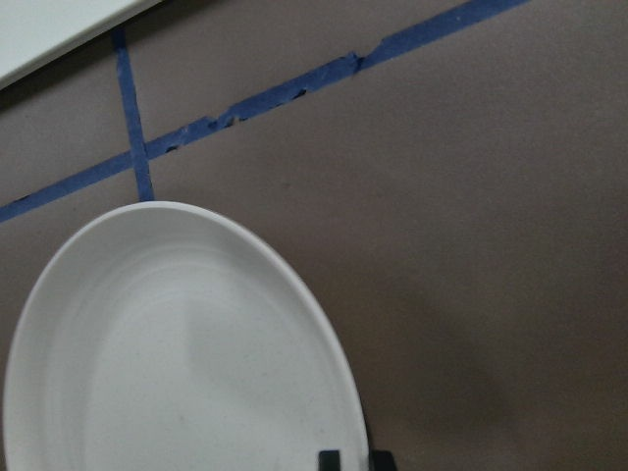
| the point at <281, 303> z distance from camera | 0.198 m |
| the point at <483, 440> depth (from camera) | 0.169 m |
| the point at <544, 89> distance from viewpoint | 0.167 m |
